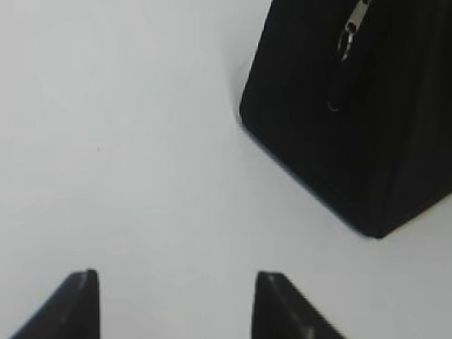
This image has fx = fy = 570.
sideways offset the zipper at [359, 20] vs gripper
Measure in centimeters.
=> 11.6 centimeters right
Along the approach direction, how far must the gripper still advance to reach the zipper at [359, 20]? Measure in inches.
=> 10.3 inches
